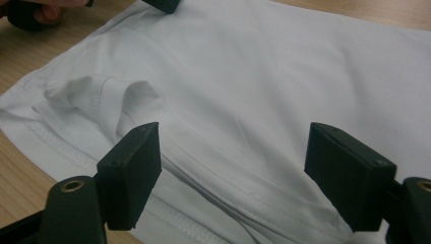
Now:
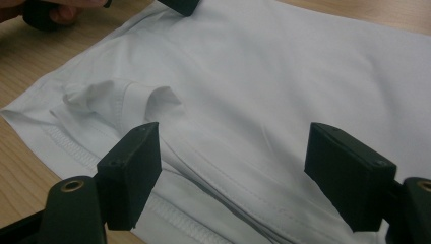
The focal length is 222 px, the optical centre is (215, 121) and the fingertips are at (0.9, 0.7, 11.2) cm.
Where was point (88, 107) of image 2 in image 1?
[70, 102]
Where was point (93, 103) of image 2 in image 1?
[74, 98]
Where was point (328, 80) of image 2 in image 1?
[303, 73]
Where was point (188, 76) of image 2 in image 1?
[167, 71]
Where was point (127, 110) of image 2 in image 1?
[105, 104]
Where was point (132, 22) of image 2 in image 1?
[115, 21]
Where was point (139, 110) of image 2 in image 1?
[117, 103]
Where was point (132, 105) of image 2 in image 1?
[110, 99]
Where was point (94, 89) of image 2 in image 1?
[73, 84]
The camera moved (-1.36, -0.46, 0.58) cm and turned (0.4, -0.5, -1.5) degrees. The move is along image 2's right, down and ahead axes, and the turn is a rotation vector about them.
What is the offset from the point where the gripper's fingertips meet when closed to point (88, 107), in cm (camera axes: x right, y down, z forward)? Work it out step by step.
In image 1: (70, 102)
Lens distortion: small, but the shift is too small to rely on once the turn is undone
Depth by eye ≈ 13.6 cm
Right of the camera = (x - centre x) · depth / focal length = (88 - 215) · 13.6 / 222 = -7.8 cm
Down from the camera = (y - centre y) · depth / focal length = (107 - 121) · 13.6 / 222 = -0.9 cm
From the fingertips = (right, down, depth) - fingertips = (-7.8, -0.9, 13.6) - (0.9, 0.7, 11.2) = (-8.7, -1.6, 2.4) cm
Would closing now pinch that exact spot? no
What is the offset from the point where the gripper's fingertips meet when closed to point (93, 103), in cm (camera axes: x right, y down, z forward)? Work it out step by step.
In image 1: (74, 98)
Lens distortion: small
With the camera's turn undone = (74, 98) rotated by (-0.4, 0.5, 1.5) degrees = (77, 96)
Shift in x = 77 - 93 = -16 px
Pixels from centre = 77 - 215 = -138 px
Depth = (focal length · move right - pixels from centre · move ahead) / shift = (222 · (-1.36) - (-138) · 0.58) / (-16) = (-301.92 - (-80.04)) / (-16) = -221.88 / (-16) = 13.9 cm
Right of the camera = (x - centre x) · depth / focal length = (93 - 215) · 13.9 / 222 = -7.6 cm
Down from the camera = (y - centre y) · depth / focal length = (103 - 121) · 13.9 / 222 = -1.1 cm
From the fingertips = (right, down, depth) - fingertips = (-7.6, -1.1, 13.9) - (0.9, 0.7, 11.2) = (-8.5, -1.8, 2.7) cm
Would closing now pinch that exact spot? no
